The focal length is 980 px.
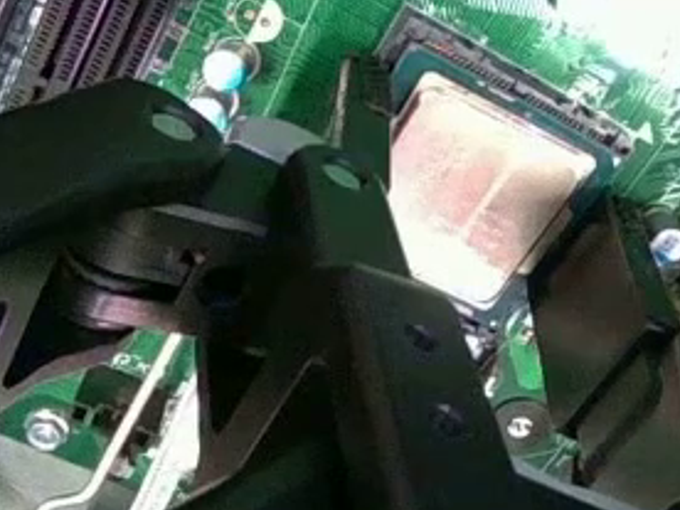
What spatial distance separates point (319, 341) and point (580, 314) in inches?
2.45

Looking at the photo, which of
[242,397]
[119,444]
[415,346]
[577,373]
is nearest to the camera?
[415,346]

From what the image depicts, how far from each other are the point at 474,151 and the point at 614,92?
24 millimetres

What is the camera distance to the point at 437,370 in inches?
3.36

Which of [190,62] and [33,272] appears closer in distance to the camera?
[33,272]

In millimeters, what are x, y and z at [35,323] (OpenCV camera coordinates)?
(-33, 7, 108)

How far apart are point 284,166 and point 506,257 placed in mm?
52

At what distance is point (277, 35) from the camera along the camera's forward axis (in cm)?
14.6

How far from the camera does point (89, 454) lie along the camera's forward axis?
0.189 metres

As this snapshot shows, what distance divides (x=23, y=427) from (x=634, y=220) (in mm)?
117

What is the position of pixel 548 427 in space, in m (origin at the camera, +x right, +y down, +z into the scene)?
(0.039, 0.032, 0.181)

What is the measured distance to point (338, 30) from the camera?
14.6cm

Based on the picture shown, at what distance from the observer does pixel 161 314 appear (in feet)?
0.369

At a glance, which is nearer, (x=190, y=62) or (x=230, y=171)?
(x=230, y=171)

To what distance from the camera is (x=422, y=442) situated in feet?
0.252

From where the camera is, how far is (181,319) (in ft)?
0.372

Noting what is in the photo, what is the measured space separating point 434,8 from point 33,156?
0.230ft

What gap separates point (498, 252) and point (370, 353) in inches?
3.01

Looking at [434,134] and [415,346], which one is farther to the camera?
[434,134]

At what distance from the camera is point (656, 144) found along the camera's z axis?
15.2 cm

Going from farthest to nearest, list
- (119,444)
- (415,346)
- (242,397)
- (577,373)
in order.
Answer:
(119,444) → (577,373) → (242,397) → (415,346)

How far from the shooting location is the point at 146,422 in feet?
0.587

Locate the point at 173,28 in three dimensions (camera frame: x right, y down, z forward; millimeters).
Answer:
(-25, -34, 146)
